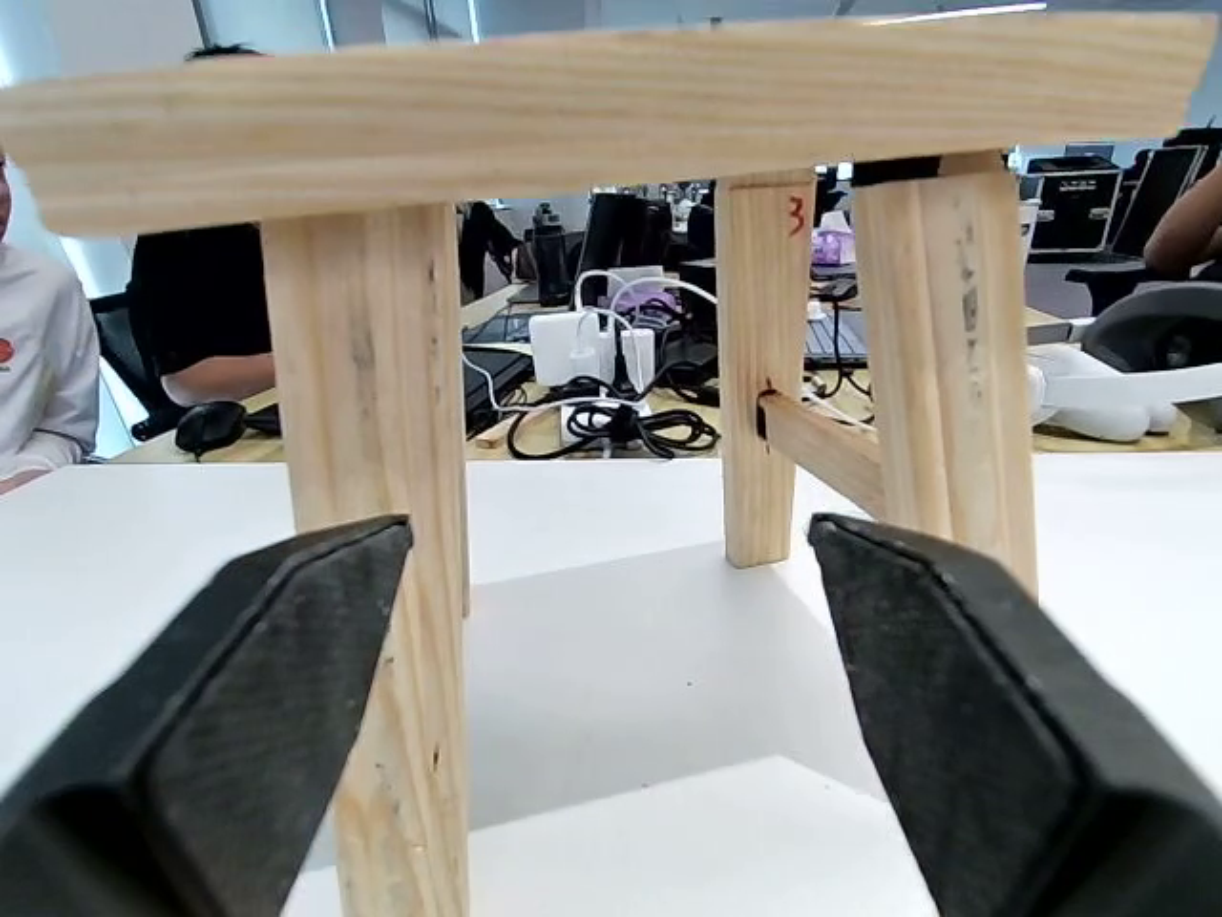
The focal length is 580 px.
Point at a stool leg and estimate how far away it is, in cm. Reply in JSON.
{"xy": [766, 211], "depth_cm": 26.8}
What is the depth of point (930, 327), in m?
0.14
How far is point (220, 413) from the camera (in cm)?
66.0
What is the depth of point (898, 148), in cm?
11.0
